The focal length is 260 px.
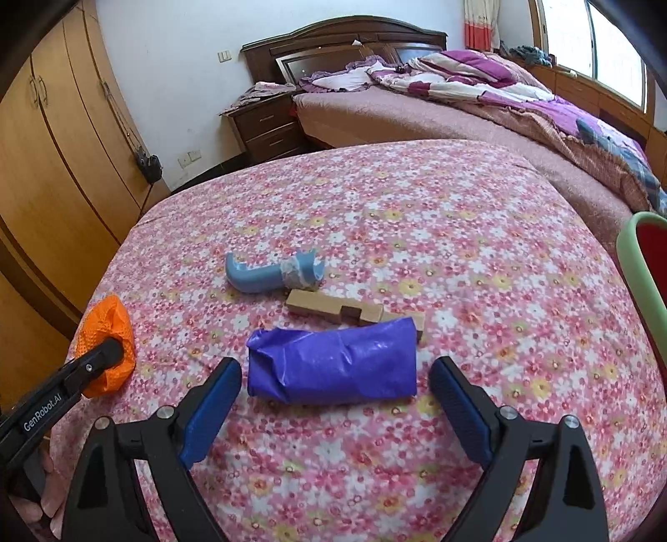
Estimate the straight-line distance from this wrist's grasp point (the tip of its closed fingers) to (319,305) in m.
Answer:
0.030

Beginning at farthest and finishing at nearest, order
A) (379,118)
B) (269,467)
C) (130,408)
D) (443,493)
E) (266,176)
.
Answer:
(379,118)
(266,176)
(130,408)
(269,467)
(443,493)

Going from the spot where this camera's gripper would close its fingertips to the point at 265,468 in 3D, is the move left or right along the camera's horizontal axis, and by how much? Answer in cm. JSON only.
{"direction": "left", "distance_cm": 3.4}

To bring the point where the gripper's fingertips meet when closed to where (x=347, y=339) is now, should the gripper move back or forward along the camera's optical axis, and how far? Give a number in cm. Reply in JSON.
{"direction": "back", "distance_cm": 2.0}

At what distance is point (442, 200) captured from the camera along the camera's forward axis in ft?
0.622

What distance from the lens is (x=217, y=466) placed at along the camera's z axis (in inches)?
3.87

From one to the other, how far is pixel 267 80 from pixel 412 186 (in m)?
1.958

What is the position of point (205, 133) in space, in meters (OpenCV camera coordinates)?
(-0.954, -1.152, 1.454)

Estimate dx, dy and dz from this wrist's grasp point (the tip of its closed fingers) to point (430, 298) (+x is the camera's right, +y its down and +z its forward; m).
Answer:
(0.053, -0.031, 0.008)

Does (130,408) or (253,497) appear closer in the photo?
(253,497)

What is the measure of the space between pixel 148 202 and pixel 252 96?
0.946 meters

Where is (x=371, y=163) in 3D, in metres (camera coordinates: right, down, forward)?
(0.039, -0.135, 0.248)

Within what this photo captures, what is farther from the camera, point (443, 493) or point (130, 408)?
point (130, 408)

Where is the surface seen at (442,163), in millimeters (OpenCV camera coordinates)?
(114, -134, 231)

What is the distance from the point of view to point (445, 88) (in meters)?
0.731

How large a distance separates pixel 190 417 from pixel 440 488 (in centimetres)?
10.2

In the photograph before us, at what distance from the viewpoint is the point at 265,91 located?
4.165 ft

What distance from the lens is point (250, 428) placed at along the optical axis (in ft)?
0.362

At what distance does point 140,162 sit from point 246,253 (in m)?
1.522

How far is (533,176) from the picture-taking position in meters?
0.199

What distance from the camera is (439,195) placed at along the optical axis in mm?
195

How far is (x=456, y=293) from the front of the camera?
0.446 ft

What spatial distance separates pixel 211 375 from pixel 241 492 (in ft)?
0.206

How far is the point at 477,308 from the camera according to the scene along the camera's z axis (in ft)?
0.415

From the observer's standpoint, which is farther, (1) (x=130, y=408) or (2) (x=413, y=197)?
(2) (x=413, y=197)

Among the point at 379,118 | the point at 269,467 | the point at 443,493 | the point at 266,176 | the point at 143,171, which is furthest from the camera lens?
the point at 143,171

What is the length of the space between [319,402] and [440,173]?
22.8 cm
